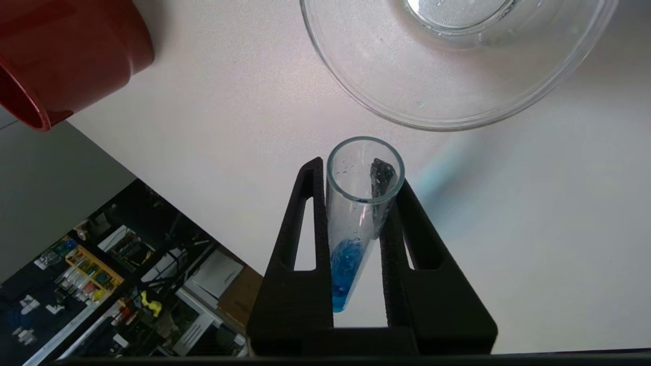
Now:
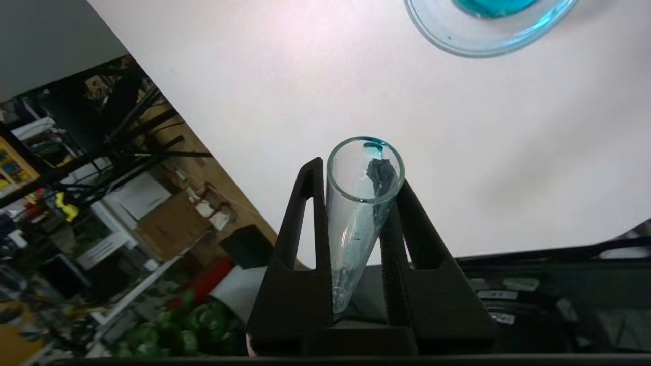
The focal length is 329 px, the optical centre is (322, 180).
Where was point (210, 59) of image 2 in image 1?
[195, 169]
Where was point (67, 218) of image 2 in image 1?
[154, 314]
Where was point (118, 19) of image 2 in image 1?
[116, 148]
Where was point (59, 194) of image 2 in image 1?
[142, 293]
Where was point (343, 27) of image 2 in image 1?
[299, 110]
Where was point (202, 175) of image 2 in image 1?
hidden
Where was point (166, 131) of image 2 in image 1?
hidden
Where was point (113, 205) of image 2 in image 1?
[193, 288]
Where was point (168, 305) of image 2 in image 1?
out of view
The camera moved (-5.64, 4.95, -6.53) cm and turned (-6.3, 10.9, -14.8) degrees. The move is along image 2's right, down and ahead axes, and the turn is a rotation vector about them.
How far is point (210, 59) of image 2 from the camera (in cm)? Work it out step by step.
Match in image 1: (195, 169)
Lens distortion: small
Without the rotation = (195, 169) rotated by (6.3, -10.9, 14.8) degrees = (127, 85)
Disparity in x = 127 - 210 = -83 px
Pixels from centre = 127 - 322 = -195 px
Depth = (focal length * move right - pixels from centre * move ahead) / disparity = (329 * (-5.64) - (-195) * (-6.53)) / (-83) = (-1855.56 - 1273.35) / (-83) = -3128.91 / (-83) = 37.7 cm
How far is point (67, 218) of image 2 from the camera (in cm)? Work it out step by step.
Match in image 1: (154, 314)
Lens distortion: small
Without the rotation = (154, 314) rotated by (6.3, -10.9, 14.8) degrees = (45, 229)
Disparity in x = 45 - 67 = -22 px
Pixels from centre = 45 - 322 = -277 px
Depth = (focal length * move right - pixels from centre * move ahead) / disparity = (329 * (-5.64) - (-277) * (-6.53)) / (-22) = (-1855.56 - 1808.81) / (-22) = -3664.37 / (-22) = 166.6 cm
